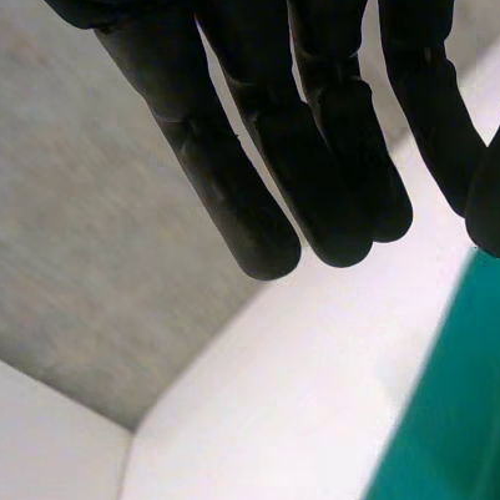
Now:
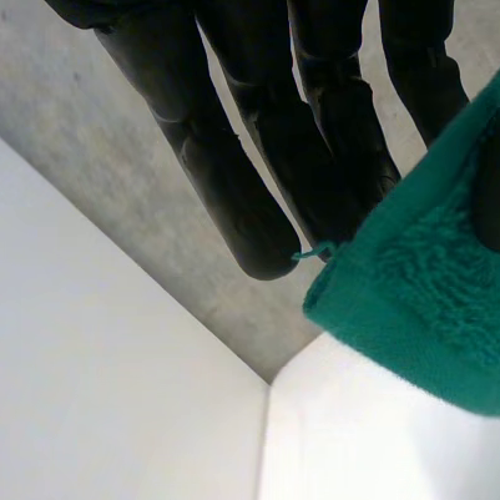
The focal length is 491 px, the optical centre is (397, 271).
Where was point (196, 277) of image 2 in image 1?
[27, 332]
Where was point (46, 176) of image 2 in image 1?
out of view
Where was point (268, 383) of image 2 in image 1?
[131, 431]
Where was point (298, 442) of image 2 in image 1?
out of view
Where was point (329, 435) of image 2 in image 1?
[177, 490]
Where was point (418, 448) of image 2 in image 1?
[248, 498]
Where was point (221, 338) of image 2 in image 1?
[70, 393]
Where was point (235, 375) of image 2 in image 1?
[85, 434]
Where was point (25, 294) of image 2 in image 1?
out of view
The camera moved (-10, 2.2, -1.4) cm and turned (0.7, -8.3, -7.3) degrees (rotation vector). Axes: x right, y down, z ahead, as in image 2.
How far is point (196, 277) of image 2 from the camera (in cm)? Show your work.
In image 1: (27, 332)
Lens distortion: too large to triangulate
Depth by eye ≈ 70.6 cm
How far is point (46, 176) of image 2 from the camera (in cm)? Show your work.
In image 1: out of view, so can't triangulate
Depth by eye ≈ 63.1 cm
